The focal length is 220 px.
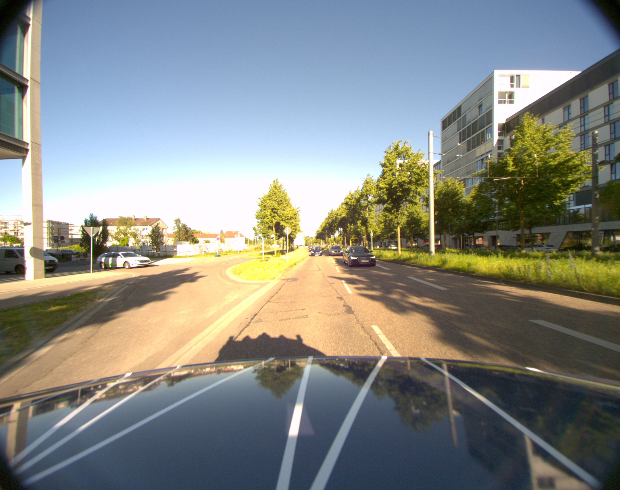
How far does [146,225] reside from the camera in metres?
76.1

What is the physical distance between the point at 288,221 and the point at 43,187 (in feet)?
63.9

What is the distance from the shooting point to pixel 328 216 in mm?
49117

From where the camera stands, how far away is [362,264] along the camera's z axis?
15.7 meters

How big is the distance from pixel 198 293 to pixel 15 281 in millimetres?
12752

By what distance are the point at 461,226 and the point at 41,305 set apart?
4821 cm

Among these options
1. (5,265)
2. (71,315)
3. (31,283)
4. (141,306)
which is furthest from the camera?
(5,265)

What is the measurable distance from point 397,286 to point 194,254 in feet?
100

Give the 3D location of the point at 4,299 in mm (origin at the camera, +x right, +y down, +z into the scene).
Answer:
(-11336, 1910, 8041)

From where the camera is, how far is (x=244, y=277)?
11.2 m

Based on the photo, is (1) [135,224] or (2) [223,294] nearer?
(2) [223,294]

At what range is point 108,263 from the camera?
61.4 feet

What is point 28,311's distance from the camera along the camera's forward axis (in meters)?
6.62

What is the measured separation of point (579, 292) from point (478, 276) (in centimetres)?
327

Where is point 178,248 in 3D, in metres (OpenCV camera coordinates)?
(-19.35, 0.17, 31.65)

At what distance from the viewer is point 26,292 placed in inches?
366

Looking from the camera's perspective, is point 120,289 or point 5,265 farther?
point 5,265

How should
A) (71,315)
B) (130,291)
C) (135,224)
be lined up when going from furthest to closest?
(135,224), (130,291), (71,315)

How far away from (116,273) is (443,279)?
21017 mm

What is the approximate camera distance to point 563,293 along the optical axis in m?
6.04

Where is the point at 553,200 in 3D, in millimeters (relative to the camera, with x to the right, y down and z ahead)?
(21847, -4196, 19615)

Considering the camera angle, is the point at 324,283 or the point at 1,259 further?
the point at 1,259

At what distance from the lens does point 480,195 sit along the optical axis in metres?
22.7
